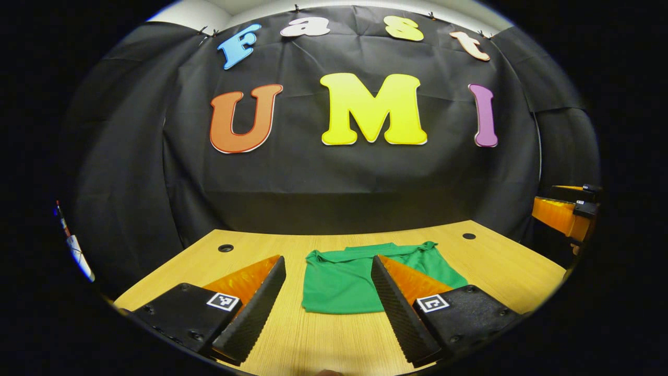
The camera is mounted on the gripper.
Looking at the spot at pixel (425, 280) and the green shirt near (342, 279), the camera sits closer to the spot at pixel (425, 280).
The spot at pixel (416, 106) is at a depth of 45 cm.
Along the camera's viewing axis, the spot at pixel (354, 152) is 49 cm out.
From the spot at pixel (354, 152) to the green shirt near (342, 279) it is 40 cm.
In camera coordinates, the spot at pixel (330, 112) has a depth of 45 cm.
